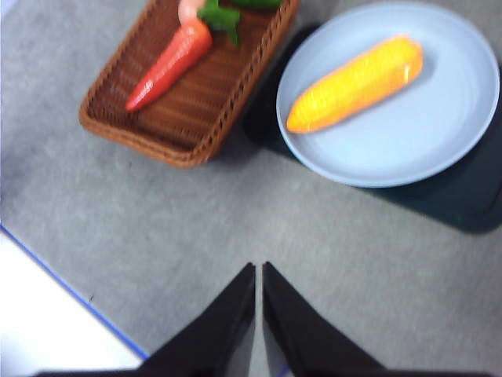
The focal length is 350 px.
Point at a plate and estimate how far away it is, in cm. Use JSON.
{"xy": [400, 141], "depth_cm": 33.7}
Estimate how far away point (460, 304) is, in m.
0.280
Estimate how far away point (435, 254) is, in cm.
29.9
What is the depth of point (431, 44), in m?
0.356
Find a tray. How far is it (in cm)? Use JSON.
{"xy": [182, 129], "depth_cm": 42.1}
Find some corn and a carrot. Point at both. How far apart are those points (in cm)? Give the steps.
Corn: at (387, 67), depth: about 32.1 cm
Carrot: at (190, 43), depth: about 42.4 cm
Difference in the image plane: about 20.7 cm
Depth difference = 42.4 - 32.1 = 10.3 cm
Straight-line distance = sqrt(difference in the image plane^2 + depth difference^2) = sqrt(20.7^2 + 10.3^2) = 23.1 cm
